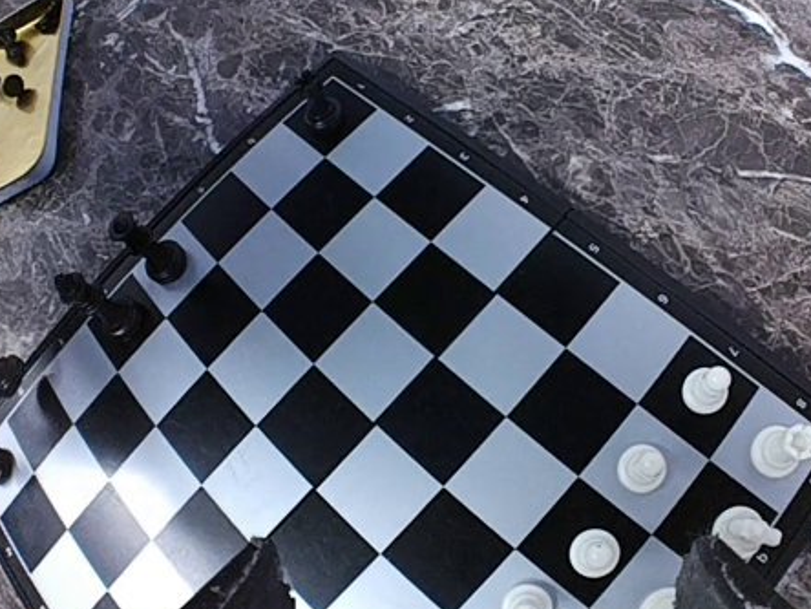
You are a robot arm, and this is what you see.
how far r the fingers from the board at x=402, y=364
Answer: 12.8 centimetres.
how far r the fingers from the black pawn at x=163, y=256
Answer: 20.1 centimetres.
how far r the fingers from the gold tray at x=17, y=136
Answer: 38.8 centimetres.
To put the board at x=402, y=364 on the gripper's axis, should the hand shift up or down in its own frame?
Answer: Down.
